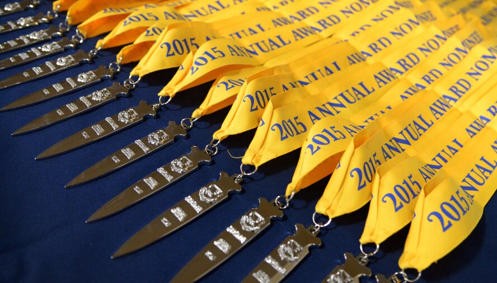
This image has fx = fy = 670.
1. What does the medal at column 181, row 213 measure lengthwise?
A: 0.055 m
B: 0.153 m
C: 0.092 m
C: 0.092 m
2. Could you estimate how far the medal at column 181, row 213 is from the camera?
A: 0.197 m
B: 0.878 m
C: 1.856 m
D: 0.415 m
D: 0.415 m
